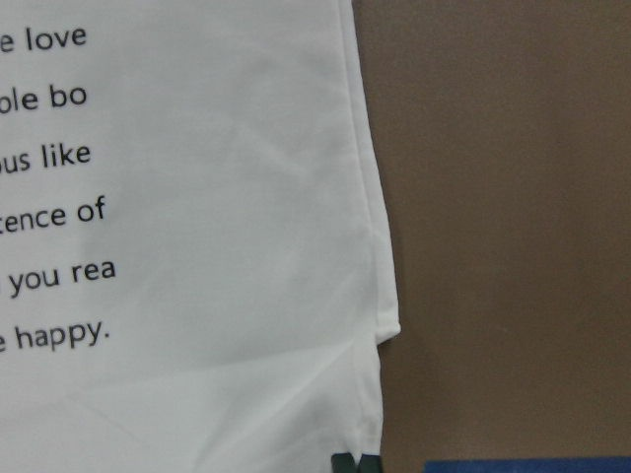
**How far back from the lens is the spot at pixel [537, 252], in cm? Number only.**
17.6

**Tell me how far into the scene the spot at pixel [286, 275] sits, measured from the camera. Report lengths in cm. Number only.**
17.4

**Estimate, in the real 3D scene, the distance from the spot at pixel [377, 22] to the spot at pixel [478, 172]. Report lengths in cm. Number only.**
7.0

